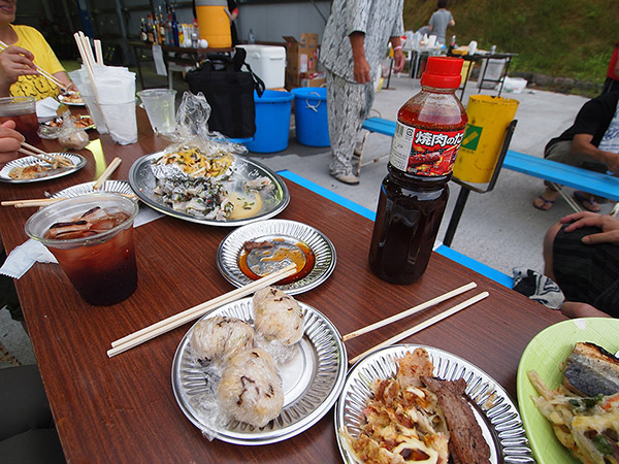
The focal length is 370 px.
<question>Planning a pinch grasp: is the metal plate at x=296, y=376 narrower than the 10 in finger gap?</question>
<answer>yes</answer>
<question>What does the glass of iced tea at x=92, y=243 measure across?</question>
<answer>roughly 3.5 in</answer>
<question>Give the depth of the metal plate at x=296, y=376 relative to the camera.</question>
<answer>roughly 12.1 in</answer>
